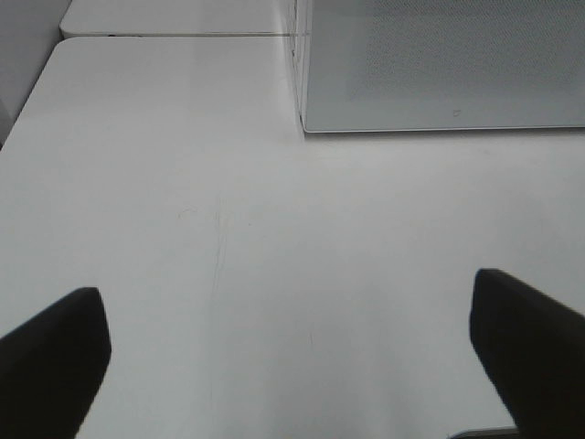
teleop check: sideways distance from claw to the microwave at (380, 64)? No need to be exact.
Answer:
Should be 10 cm to the right.
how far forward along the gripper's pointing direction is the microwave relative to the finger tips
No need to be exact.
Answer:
39 cm more.
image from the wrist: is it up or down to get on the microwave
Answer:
Up, in the camera frame.
